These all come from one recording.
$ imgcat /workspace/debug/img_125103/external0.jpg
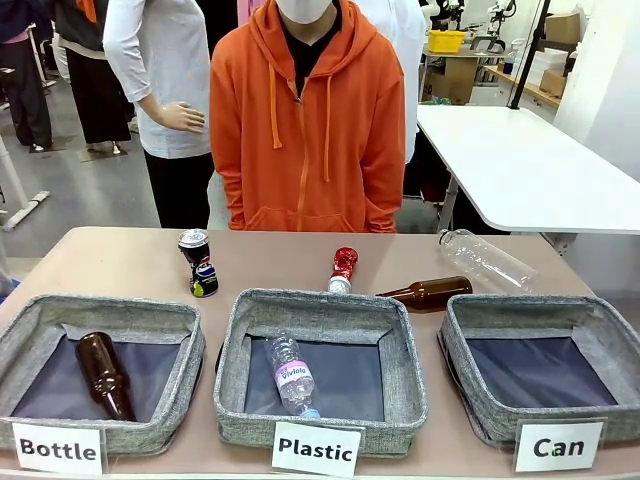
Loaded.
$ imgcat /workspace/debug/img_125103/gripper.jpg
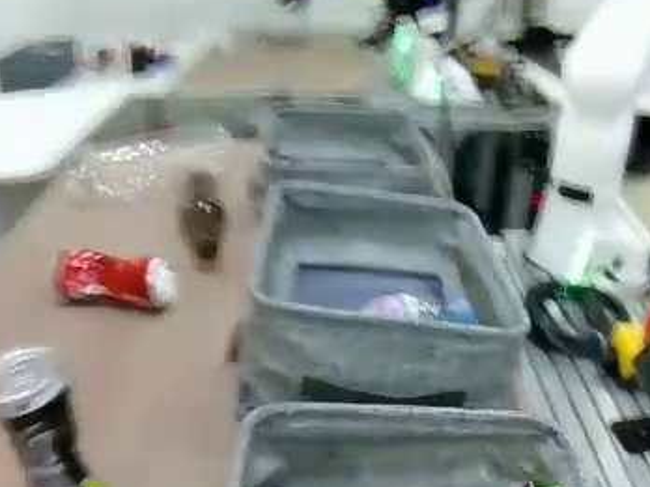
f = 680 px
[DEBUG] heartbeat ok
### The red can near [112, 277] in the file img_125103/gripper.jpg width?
~0.050 m

